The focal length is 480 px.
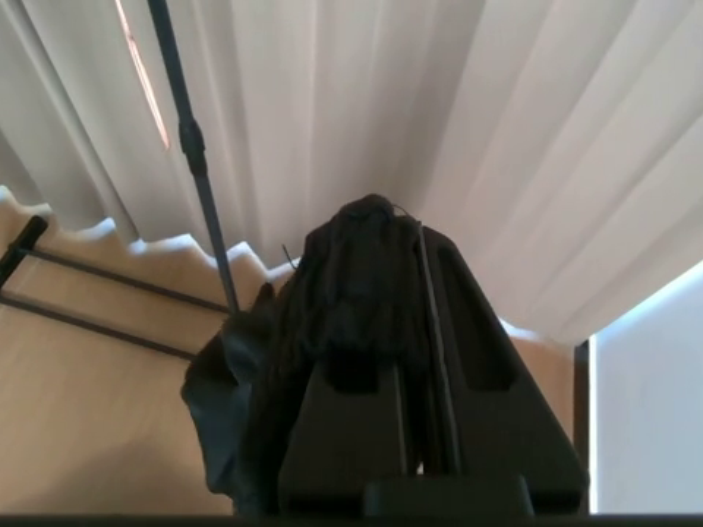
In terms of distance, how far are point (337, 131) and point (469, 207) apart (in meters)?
0.34

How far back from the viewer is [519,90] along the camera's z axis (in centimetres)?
78.0

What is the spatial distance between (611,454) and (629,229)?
0.58m

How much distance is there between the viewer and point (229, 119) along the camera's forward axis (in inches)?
41.81

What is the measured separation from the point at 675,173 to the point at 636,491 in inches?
27.78

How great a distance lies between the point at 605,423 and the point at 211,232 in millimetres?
1096

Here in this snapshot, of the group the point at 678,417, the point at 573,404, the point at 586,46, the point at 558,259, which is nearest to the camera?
the point at 586,46

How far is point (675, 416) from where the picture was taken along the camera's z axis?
0.98m

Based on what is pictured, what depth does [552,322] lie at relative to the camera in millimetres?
1405

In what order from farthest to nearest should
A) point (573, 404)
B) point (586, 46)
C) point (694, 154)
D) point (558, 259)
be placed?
point (573, 404)
point (558, 259)
point (694, 154)
point (586, 46)

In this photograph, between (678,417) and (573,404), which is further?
(573,404)

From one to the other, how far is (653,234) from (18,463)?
157.1 centimetres

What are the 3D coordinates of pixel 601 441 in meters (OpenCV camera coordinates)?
(0.656, 0.467, 1.227)

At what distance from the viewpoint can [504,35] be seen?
0.71 metres

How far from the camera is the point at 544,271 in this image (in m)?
1.20

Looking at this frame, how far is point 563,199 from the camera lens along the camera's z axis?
3.177ft

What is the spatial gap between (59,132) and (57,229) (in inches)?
17.01

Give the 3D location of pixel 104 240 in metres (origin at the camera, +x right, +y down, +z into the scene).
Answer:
(-0.780, -0.072, 1.533)

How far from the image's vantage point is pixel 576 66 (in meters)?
0.72

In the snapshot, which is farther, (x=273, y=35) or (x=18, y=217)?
(x=18, y=217)

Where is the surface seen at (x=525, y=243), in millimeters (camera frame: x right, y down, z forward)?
(413, -47, 1122)

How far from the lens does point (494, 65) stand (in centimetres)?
75.3

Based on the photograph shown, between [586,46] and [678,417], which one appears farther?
[678,417]
